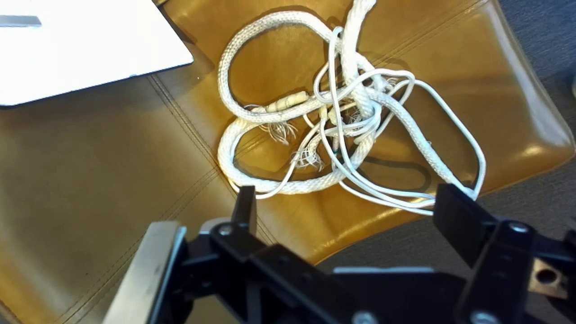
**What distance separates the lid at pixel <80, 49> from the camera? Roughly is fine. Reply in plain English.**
Maybe 30 centimetres.

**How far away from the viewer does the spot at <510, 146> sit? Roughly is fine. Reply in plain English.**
Roughly 43 centimetres.

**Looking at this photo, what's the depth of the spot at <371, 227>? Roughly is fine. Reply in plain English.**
50 centimetres from the camera.

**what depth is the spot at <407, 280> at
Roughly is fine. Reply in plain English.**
Around 9 centimetres.

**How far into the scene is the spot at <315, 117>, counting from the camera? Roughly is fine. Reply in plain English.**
I'd estimate 45 centimetres.

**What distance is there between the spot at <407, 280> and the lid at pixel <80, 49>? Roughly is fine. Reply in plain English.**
The distance is about 33 centimetres.

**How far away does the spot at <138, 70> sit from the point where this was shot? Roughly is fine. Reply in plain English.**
The spot at <138, 70> sits about 33 centimetres away.

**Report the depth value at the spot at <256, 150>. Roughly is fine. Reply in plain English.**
I'd estimate 48 centimetres.

